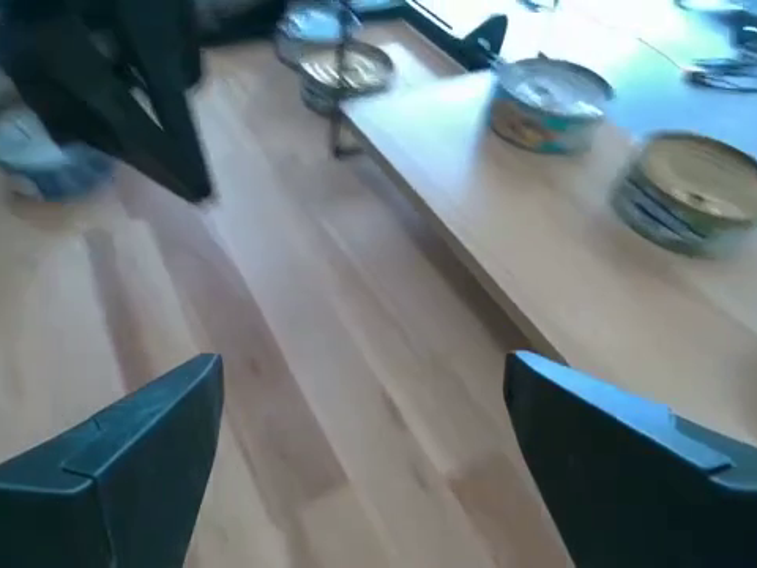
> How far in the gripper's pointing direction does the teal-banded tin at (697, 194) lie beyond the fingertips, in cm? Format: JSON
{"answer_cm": 20.5}
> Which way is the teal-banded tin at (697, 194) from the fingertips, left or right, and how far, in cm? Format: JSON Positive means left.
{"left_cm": -21.1}
